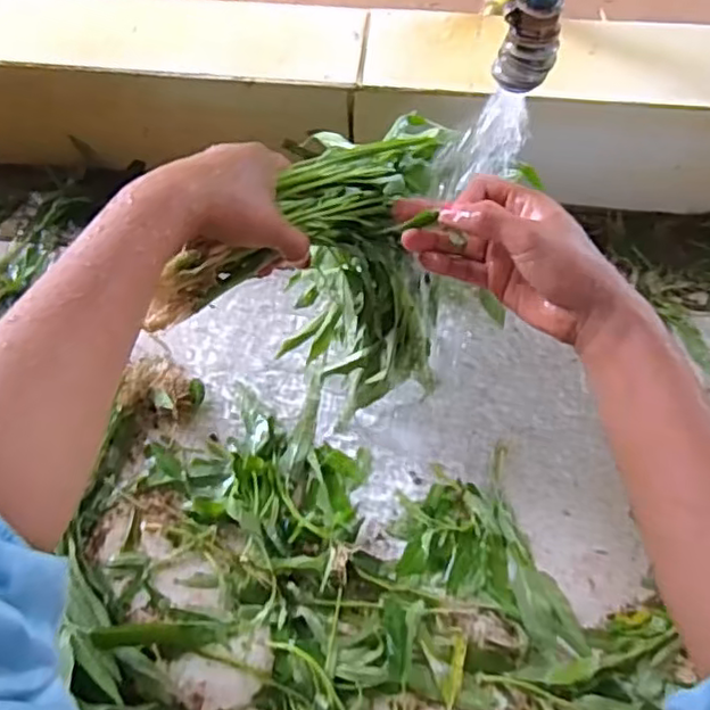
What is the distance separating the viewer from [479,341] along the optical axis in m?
0.63

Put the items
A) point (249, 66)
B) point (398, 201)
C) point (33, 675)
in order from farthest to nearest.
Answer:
point (249, 66) > point (398, 201) > point (33, 675)

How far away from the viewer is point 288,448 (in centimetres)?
58.4

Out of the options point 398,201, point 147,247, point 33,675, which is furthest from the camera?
point 398,201

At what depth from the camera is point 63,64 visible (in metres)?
0.60

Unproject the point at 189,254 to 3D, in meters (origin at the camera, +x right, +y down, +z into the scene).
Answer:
(-0.097, -0.060, 0.398)

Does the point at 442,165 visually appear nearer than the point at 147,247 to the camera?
No

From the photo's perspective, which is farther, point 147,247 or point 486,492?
point 486,492

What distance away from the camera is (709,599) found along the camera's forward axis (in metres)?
0.36

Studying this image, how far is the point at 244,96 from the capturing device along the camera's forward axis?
59.9 cm

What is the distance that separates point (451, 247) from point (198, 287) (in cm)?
16.0

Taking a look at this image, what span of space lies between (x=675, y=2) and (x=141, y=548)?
2.14m

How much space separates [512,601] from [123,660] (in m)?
0.27

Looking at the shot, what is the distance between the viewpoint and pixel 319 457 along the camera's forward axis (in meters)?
0.59

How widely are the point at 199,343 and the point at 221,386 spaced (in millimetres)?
46

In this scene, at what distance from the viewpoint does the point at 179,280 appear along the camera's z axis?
405 millimetres

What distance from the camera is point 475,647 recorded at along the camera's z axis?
525 mm

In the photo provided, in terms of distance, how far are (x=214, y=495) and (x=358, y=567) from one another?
0.12m

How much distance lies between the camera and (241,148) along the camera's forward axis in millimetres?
400

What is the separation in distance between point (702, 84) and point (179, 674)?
0.61m

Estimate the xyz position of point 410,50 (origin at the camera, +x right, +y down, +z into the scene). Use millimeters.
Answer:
(46, -268, 593)

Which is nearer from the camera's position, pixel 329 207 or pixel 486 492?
pixel 329 207

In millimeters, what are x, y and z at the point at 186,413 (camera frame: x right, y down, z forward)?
(-145, 45, 601)
